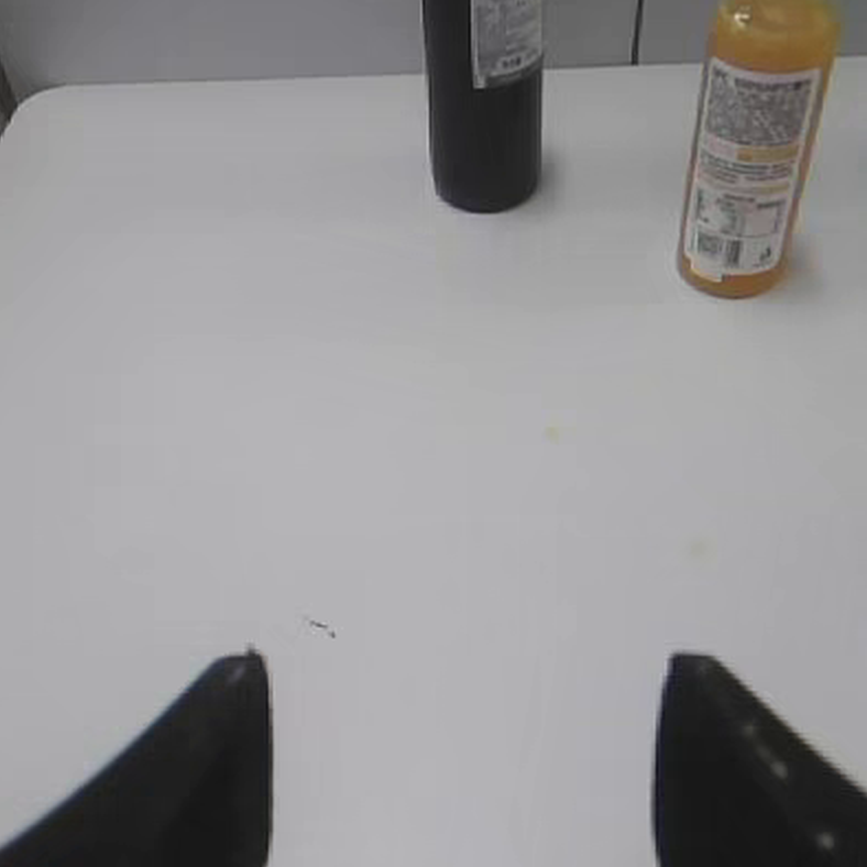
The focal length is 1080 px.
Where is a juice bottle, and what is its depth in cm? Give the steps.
Location: (775, 34)
Edge pixels: (701, 107), (814, 134)
Apparent size = sqrt((814 - 701)^2 + (134 - 107)^2) = 116 px
Physical size: about 4.8 cm
Depth = focal length * physical size / apparent size = 1080 * 4.8 / 116 = 44.7 cm
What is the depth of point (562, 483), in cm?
44.6
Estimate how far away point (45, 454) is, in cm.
46.2
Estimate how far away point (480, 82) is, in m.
0.52
